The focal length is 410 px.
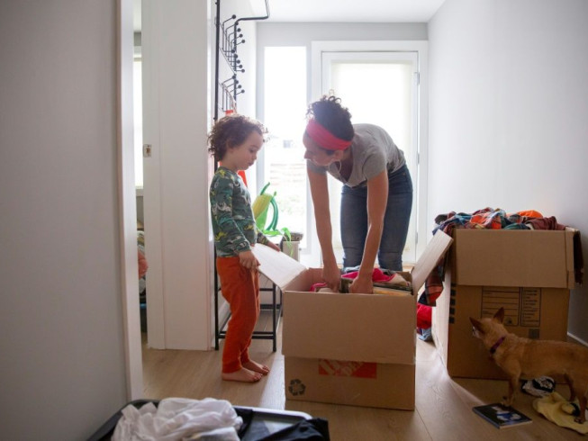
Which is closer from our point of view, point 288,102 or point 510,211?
point 510,211

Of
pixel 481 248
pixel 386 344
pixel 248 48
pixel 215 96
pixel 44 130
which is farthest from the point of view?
pixel 248 48

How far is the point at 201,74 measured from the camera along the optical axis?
196 cm

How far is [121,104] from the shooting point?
988 millimetres

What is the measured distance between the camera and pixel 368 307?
1373 mm

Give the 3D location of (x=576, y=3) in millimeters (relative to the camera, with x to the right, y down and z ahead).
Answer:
(1242, -955, 1790)

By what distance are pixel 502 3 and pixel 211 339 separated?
8.58ft

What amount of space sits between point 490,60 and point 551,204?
1222 millimetres

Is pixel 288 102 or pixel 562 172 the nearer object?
pixel 562 172

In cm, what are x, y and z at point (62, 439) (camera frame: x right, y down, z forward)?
(-45, 43, 80)

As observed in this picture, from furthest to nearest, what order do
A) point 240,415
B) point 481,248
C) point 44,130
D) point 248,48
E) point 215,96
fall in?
point 248,48 > point 215,96 > point 481,248 > point 240,415 > point 44,130

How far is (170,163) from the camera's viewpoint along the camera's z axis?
2.00 meters

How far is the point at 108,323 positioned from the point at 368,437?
87cm

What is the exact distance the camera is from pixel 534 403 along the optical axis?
1.49 m

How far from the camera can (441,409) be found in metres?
1.49

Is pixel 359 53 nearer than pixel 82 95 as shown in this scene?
No

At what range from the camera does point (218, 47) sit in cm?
201

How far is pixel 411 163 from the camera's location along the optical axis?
416cm

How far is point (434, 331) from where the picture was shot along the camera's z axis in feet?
7.23

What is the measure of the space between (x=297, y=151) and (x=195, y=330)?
2627 millimetres

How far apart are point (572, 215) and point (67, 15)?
1.99 metres

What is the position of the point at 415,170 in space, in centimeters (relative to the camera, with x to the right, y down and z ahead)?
(124, -51, 416)

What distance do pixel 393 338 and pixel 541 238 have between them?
31.0 inches
